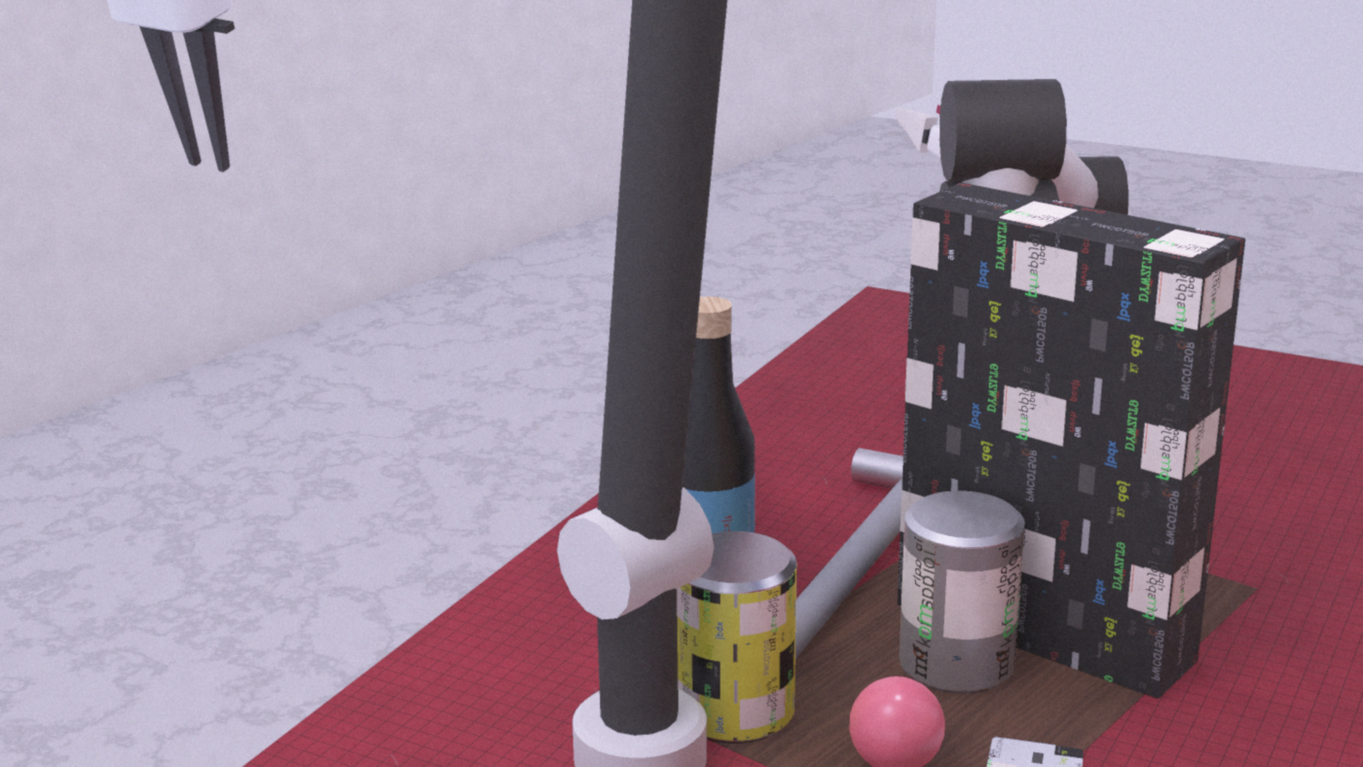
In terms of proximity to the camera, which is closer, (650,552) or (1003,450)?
(650,552)

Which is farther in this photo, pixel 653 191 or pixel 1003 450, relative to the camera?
pixel 1003 450

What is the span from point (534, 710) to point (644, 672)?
0.437 feet

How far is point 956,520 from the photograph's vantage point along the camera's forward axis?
1127mm

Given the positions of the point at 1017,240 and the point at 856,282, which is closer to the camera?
the point at 1017,240

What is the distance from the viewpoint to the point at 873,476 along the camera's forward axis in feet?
4.632

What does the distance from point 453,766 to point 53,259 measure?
2883 millimetres

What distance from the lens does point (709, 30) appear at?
2.845ft

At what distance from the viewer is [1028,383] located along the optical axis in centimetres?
112.6

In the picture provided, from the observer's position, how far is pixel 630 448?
38.18 inches

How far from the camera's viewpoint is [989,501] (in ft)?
3.773

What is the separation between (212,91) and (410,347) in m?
2.937

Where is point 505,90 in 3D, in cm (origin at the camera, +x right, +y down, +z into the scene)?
(-44.7, -74.7, 462.0)

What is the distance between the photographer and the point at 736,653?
42.07 inches

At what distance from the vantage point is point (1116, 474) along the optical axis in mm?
1106

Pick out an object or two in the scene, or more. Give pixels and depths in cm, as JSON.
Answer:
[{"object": "ball", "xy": [897, 723], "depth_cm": 103.7}]

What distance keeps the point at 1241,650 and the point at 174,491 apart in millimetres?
2614

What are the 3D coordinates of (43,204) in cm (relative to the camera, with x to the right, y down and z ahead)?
(-127.8, -35.8, 363.8)
